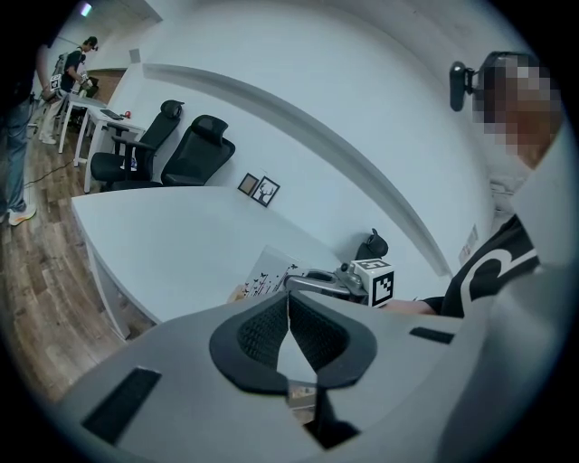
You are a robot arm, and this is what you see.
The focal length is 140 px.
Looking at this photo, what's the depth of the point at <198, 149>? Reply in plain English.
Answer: The point at <198, 149> lies at roughly 840 mm from the camera.
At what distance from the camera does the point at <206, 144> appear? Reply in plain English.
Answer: From the viewpoint of this photo, the point at <206, 144> is 836 mm away.
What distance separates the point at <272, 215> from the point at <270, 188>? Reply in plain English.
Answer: The segment joining the point at <272, 215> and the point at <270, 188> has a length of 231 mm.
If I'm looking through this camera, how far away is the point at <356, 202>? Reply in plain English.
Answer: The distance between the lens and the point at <356, 202> is 1023 mm.
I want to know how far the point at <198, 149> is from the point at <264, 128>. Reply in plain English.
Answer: Measured in 3D, the distance from the point at <198, 149> to the point at <264, 128> is 528 mm.
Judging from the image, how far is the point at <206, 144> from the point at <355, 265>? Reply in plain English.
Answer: The actual distance between the point at <206, 144> and the point at <355, 265> is close to 1179 mm.
